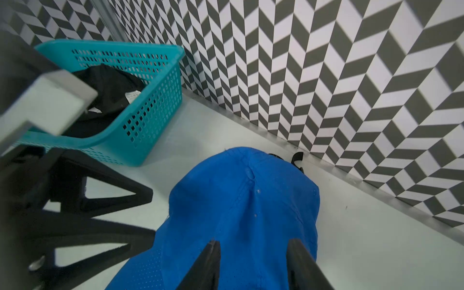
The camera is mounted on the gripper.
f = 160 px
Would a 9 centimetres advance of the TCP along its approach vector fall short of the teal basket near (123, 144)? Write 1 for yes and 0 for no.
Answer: 1
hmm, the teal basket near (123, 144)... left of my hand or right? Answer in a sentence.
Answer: Relative to my fingers, the teal basket near (123, 144) is on my left.
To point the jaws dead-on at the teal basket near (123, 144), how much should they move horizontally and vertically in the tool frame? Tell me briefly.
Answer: Go 19.8 centimetres left and 2.7 centimetres down.
